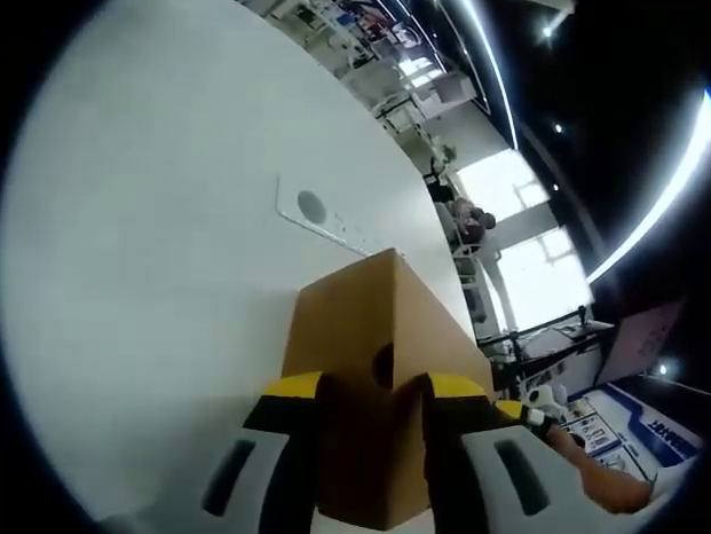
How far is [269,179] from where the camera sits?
219mm

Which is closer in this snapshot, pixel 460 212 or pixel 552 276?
pixel 460 212

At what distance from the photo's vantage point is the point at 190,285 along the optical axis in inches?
4.98

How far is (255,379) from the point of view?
13.9 centimetres

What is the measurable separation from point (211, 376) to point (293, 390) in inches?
2.54

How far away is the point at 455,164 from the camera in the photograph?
202.43 inches

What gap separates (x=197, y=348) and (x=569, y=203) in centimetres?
533.7

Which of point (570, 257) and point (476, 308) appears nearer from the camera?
point (476, 308)

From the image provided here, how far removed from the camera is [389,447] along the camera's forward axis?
82mm

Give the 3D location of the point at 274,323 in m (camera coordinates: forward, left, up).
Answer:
(0.170, 0.061, -0.042)

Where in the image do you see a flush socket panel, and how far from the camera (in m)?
(322,214), 0.271 m

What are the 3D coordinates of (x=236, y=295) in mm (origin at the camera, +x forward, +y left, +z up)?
(153, 83, -19)

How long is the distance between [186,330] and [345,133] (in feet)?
1.477

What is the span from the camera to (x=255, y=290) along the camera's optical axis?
6.61 inches

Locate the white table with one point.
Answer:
[151, 243]

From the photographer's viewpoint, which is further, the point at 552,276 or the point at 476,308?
the point at 552,276

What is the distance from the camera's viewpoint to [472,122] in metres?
5.021

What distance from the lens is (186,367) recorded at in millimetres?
105

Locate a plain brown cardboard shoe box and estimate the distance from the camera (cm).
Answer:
[345, 323], 13.7 cm

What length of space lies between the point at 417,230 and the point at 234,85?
495mm
